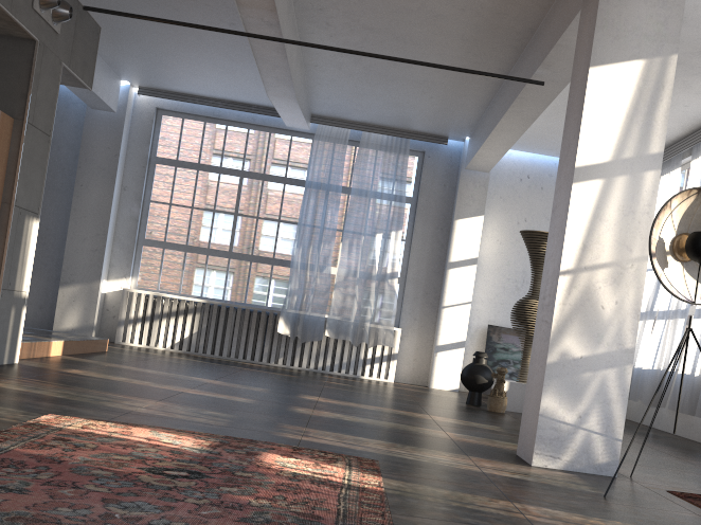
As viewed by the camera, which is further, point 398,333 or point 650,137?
point 398,333

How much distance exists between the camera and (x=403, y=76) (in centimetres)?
1197

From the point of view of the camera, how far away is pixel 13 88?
8114 millimetres

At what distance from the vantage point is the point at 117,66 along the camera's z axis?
1394cm

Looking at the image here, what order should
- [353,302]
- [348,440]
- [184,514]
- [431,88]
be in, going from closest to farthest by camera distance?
[184,514], [348,440], [431,88], [353,302]

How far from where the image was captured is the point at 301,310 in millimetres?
14376

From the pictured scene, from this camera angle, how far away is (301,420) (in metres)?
6.96

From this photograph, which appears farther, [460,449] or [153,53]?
[153,53]

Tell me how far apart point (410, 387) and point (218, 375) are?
3.92 m

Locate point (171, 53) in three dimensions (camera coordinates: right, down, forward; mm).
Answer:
(-2330, -2718, 12749)

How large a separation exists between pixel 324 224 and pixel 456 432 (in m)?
7.63

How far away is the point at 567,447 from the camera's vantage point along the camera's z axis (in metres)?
6.09

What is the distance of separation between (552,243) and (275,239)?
351 inches

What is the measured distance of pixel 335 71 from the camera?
1227cm

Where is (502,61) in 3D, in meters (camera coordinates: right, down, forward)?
(1.72, -2.26, 10.68)

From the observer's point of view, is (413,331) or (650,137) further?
(413,331)

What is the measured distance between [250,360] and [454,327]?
322 cm

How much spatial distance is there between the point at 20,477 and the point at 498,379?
8123 millimetres

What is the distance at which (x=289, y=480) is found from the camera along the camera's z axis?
4.22m

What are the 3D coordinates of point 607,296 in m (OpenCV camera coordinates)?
(1.72, 0.23, 6.16)

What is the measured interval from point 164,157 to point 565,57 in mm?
8209

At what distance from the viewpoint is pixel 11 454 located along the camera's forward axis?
155 inches

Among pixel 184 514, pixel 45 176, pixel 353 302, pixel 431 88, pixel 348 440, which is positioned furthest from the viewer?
pixel 353 302
